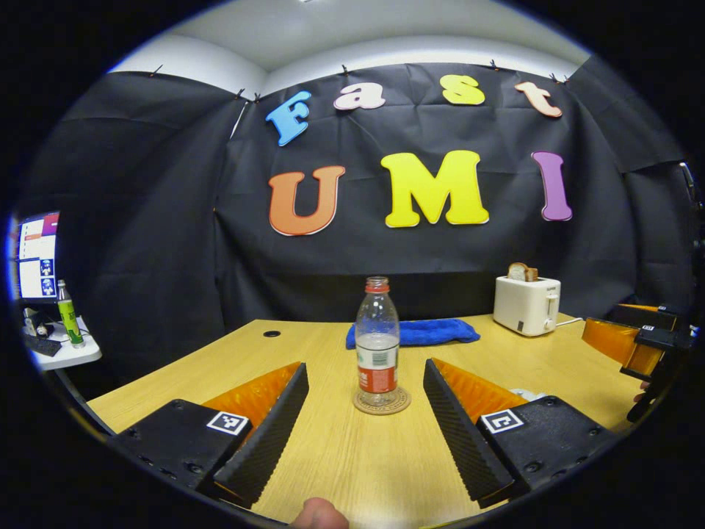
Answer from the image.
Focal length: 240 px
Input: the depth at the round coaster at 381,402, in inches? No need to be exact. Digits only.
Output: 11
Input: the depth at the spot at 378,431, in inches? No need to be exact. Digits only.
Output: 9
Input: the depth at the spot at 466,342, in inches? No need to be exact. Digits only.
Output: 19
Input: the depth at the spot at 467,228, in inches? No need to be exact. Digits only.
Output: 26
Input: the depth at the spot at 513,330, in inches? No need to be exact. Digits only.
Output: 19
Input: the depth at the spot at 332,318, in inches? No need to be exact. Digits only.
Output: 30
